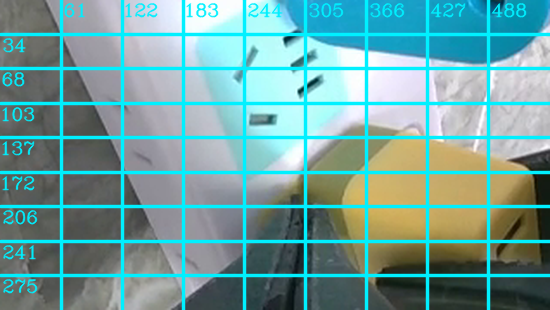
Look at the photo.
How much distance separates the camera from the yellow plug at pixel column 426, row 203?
About 133 mm.
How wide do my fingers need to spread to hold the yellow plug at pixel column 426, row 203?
About 42 mm.
